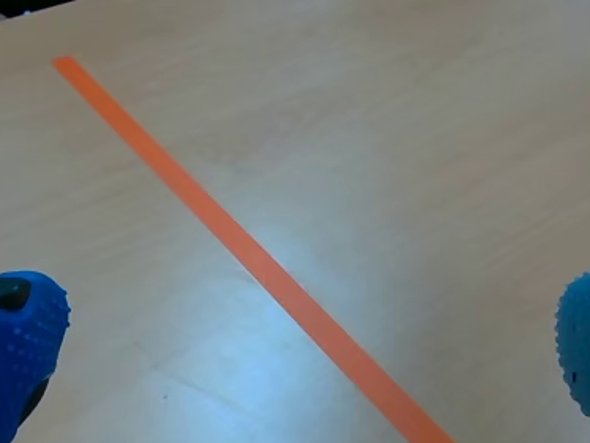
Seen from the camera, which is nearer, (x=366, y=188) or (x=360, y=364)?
(x=360, y=364)

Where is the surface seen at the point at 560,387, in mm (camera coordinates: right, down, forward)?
(152, 95, 354)

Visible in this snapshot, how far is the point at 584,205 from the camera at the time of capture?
46.6 centimetres

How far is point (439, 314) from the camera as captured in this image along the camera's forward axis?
38.4 cm

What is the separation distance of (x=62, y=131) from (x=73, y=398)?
237mm

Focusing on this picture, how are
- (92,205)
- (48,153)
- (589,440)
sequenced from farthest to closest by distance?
(48,153)
(92,205)
(589,440)

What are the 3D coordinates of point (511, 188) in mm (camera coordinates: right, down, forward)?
(161, -24, 473)

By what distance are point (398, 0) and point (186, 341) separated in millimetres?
463

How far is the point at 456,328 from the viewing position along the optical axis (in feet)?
1.24

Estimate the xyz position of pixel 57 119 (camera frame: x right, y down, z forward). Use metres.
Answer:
(-0.190, -0.082, 0.493)

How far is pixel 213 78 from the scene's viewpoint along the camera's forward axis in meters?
0.55

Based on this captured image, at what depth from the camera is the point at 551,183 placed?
48.1 cm

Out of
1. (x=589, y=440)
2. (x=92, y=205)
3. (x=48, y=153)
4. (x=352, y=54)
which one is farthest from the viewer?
(x=352, y=54)

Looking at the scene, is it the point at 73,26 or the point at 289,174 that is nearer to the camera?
the point at 289,174

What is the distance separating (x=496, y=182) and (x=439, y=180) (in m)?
0.04

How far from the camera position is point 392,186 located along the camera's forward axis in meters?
0.47

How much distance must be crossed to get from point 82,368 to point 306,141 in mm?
248

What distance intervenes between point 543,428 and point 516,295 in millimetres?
92

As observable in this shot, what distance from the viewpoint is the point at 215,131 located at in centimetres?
49.5

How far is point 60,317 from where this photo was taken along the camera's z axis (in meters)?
0.11

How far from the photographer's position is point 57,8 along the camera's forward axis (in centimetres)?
61.4

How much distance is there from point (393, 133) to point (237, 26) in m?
0.21

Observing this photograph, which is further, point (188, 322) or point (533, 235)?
point (533, 235)
